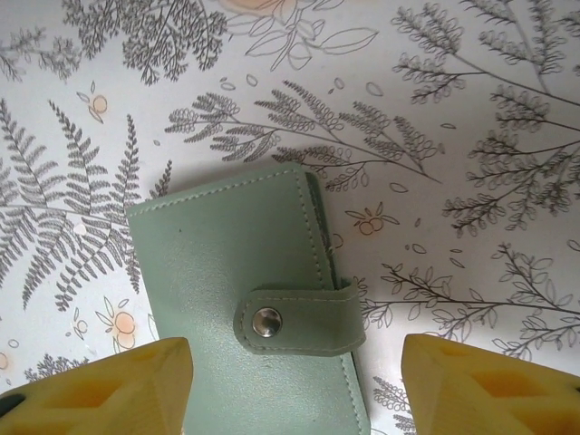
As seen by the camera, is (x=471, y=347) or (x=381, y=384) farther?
(x=381, y=384)

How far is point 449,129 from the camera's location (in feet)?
0.407

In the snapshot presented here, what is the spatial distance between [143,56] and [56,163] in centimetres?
6.6

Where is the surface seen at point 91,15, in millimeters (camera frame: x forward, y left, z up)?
(155, 89, 89)

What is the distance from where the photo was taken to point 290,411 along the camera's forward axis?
127 millimetres

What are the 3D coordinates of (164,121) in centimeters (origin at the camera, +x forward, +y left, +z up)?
(15.0, 5.5, 4.1)

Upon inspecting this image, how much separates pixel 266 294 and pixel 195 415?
62 millimetres

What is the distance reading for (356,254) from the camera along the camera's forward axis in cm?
13.5

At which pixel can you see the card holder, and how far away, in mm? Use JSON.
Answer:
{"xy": [237, 272], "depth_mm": 123}

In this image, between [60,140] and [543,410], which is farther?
[60,140]

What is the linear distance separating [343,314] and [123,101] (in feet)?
0.421

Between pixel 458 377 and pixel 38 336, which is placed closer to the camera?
pixel 458 377

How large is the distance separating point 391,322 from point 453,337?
0.075 feet

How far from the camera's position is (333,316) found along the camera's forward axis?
11.3cm

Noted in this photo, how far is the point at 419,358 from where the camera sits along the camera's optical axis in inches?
3.25

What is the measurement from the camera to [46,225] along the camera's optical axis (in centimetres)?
16.9

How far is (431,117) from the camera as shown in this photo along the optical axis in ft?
0.411

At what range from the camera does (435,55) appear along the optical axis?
0.123 metres
